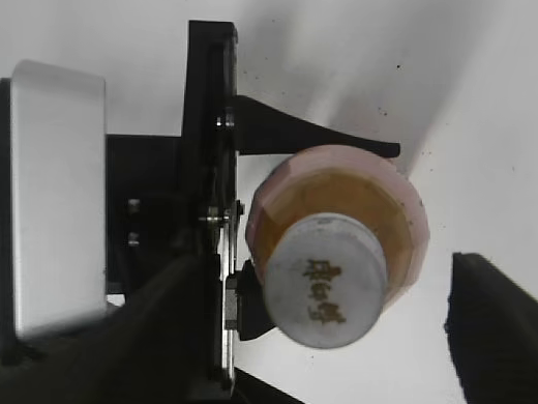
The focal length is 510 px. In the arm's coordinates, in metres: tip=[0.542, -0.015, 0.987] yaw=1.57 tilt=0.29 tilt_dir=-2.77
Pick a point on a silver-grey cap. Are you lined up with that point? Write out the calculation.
Silver-grey cap: pixel (325, 293)
Spot straight below the gripper: (328, 294)
Error right in the image ≈ 0.001 m
Error up in the image ≈ 0.005 m
Image right, in the arm's axes = (cos(yaw), sin(yaw)) = (cos(1.57), sin(1.57)) = (0.001, 1.000)
Image up, in the arm's axes = (-sin(yaw), cos(yaw)) = (-1.000, 0.001)
Move = error right × image right + error up × image up = 0.001 × (0.001, 1.000) + 0.005 × (-1.000, 0.001) = (-0.005, 0.001) m
Goal = tip + move = (0.542, -0.015) + (-0.005, 0.001) = (0.537, -0.014) m
Length of the move = √((-0.005)² + 0.001²) = 0.005 m
Lined up (within 0.02 m)? 0.005 < 0.02, so yes
